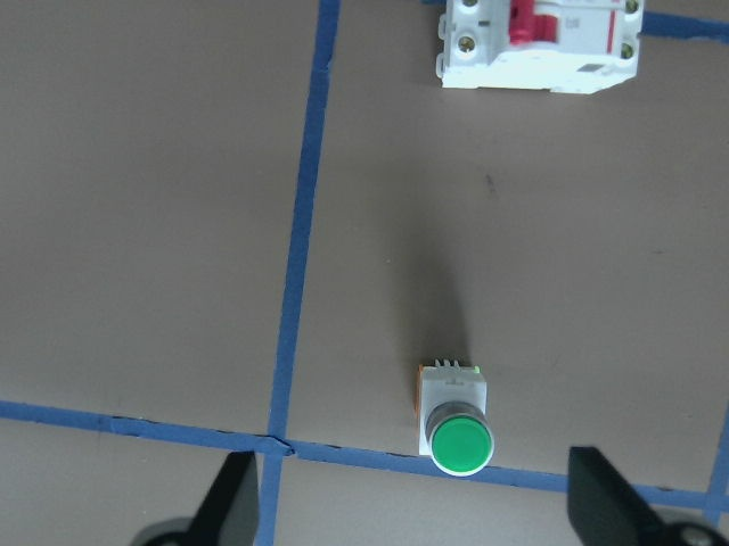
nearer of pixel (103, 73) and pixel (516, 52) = Pixel (516, 52)
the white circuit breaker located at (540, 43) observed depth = 19.4 cm
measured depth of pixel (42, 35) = 26.1 cm
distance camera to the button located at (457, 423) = 22.0 cm
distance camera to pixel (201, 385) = 28.2 cm
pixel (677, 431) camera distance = 28.1 cm
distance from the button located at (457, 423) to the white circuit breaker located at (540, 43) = 15.2 cm
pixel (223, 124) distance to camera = 26.5 cm
